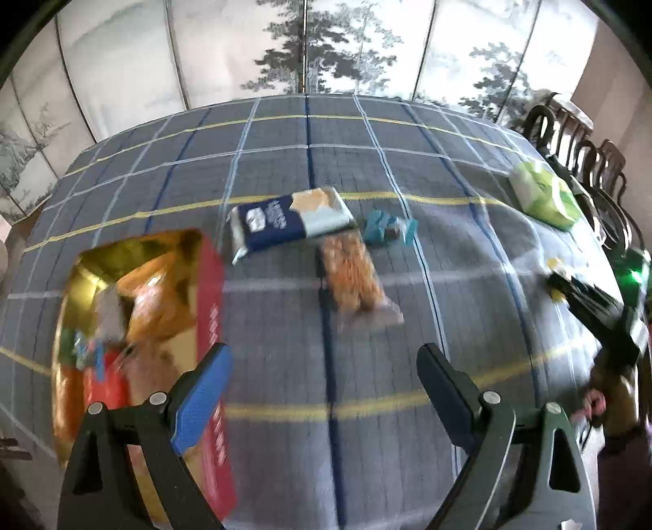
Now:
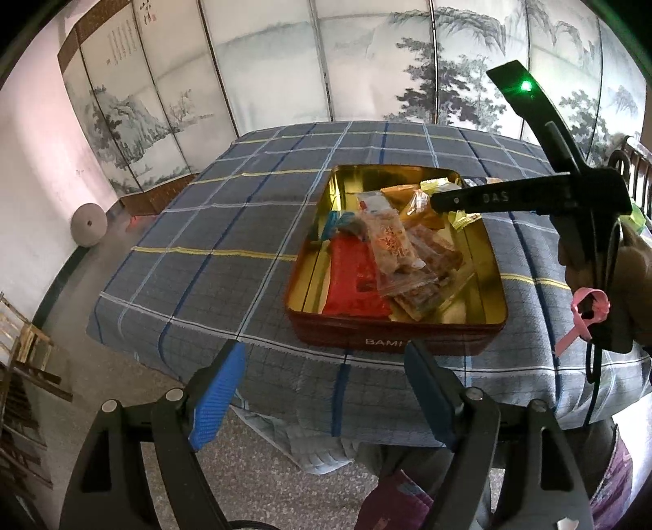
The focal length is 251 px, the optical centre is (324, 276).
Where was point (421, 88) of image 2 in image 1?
[284, 46]
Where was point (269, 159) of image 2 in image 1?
[73, 206]
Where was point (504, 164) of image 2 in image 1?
[354, 147]
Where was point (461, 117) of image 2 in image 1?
[337, 73]
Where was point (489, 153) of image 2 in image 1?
[334, 131]
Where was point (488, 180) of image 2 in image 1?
[296, 201]
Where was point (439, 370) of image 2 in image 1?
on the gripper
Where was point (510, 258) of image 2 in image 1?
[292, 372]
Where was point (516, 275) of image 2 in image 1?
[293, 407]
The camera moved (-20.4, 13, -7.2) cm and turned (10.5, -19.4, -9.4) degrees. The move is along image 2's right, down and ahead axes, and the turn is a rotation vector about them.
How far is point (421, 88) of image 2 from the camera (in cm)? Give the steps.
In image 1: (284, 46)
Lens distortion: too large to triangulate
Depth by eye ≈ 80.2 cm
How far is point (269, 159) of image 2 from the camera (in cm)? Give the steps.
In image 1: (73, 206)
Lens distortion: too large to triangulate
Depth by eye ≈ 50.8 cm
